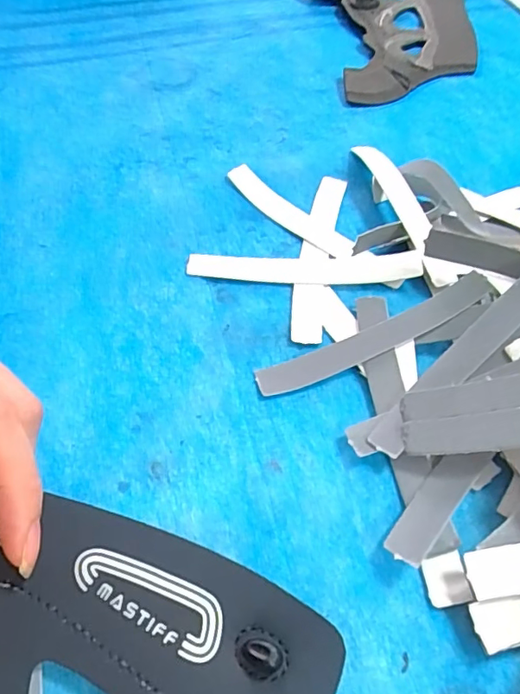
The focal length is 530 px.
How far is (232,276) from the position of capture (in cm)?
23.5

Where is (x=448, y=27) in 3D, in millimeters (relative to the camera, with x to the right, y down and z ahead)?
(120, -203, 327)

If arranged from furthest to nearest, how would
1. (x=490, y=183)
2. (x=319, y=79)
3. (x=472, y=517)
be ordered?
(x=319, y=79), (x=490, y=183), (x=472, y=517)

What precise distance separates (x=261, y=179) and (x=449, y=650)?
0.210 metres

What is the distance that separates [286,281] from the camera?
233mm

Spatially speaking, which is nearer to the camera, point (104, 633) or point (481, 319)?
point (104, 633)

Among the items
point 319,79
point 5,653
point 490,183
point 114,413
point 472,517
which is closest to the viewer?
point 5,653

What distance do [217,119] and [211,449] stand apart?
0.192 m

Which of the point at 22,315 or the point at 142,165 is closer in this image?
the point at 22,315

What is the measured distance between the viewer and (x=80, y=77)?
313 mm

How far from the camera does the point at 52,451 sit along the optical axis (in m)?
0.192

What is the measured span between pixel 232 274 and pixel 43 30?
0.235 meters

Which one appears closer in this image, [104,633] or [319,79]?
[104,633]

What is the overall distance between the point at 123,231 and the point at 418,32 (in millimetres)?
231

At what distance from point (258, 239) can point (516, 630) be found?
0.178m

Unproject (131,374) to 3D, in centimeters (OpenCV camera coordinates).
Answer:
(-5.1, 1.1, 21.1)

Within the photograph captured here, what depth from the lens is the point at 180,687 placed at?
0.147 meters

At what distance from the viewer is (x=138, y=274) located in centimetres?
23.5

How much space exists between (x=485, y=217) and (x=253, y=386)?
0.140 m

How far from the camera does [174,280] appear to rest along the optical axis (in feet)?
0.771

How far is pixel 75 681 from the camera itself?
6.00 inches

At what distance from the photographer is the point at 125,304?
0.228 meters

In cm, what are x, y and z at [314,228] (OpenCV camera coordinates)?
(2.6, -5.6, 24.7)
